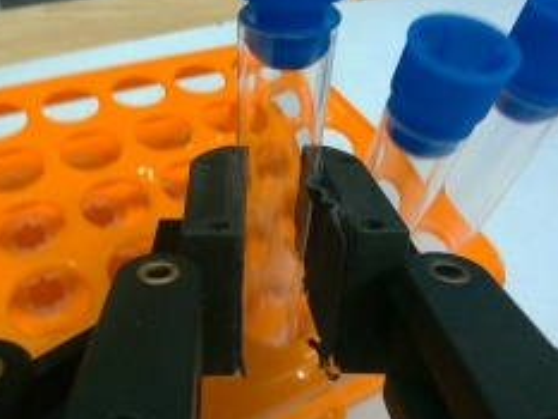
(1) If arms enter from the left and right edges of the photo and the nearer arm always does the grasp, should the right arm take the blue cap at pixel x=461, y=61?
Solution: yes
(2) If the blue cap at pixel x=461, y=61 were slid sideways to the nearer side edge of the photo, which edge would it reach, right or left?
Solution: right
